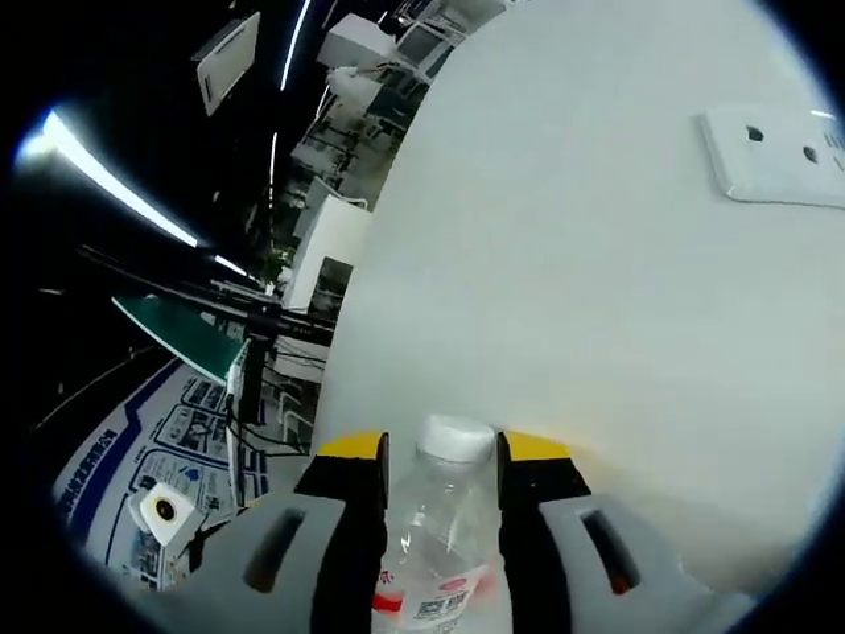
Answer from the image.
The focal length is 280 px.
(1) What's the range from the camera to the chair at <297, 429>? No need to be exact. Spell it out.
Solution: one hundred fifty-nine centimetres
